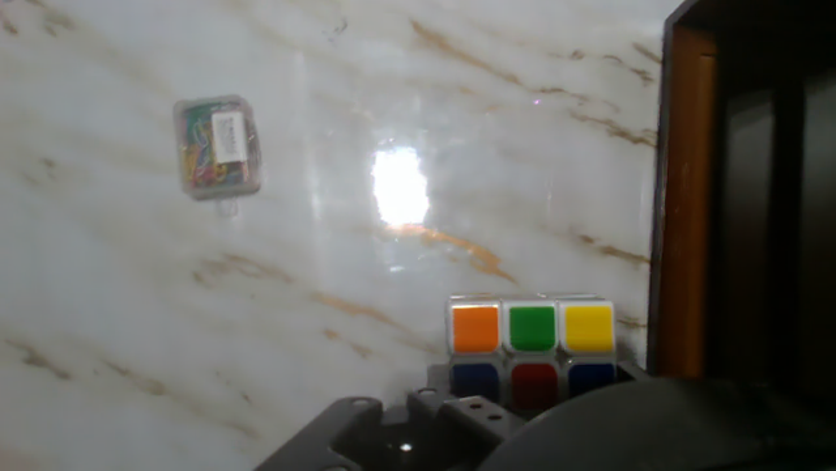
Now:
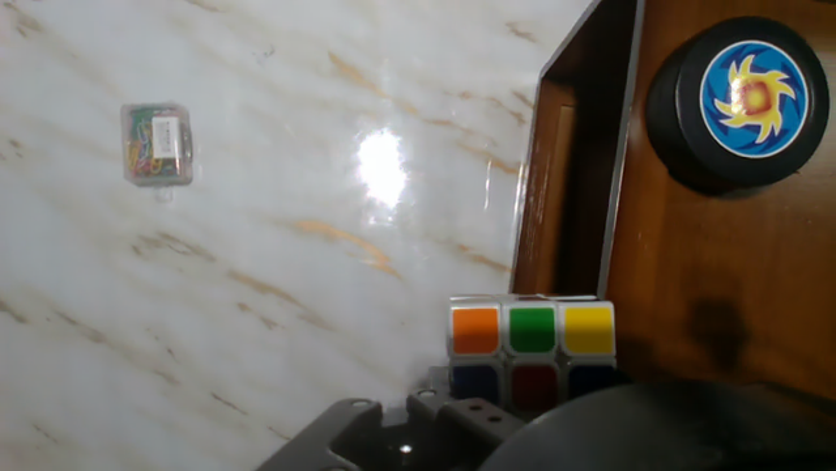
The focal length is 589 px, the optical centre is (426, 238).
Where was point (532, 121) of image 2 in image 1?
[662, 78]
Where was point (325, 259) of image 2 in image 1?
[425, 268]
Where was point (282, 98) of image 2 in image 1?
[358, 80]
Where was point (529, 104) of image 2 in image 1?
[655, 58]
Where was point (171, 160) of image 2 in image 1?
[238, 164]
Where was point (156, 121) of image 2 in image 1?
[216, 118]
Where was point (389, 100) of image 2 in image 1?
[485, 70]
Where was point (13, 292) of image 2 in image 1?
[56, 339]
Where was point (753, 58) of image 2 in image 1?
out of view
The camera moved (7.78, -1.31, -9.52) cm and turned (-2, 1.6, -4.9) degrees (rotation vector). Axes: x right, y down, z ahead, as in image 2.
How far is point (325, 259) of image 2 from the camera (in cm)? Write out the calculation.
In image 1: (425, 268)
Lens distortion: small
Without the rotation = (425, 268) rotated by (2, -1.6, 4.9) degrees = (407, 247)
Parallax in x = 407 − 325 = 82 px
Pixels from centre = 407 − 426 = -19 px
Depth = (focal length × move right − pixels from centre × move ahead) ÷ parallax = (589 × 7.78 − (-19) × (-9.52)) ÷ 82 = (4582.42 − 180.88) ÷ 82 = 4401.54 ÷ 82 = 53.7 cm
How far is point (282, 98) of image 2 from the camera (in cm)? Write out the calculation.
In image 1: (358, 80)
Lens distortion: small
Without the rotation = (358, 80) rotated by (2, -1.6, 4.9) degrees = (355, 51)
Parallax in x = 355 − 282 = 73 px
Pixels from centre = 355 − 426 = -71 px
Depth = (focal length × move right − pixels from centre × move ahead) ÷ parallax = (589 × 7.78 − (-71) × (-9.52)) ÷ 73 = (4582.42 − 675.92) ÷ 73 = 3906.5 ÷ 73 = 53.5 cm
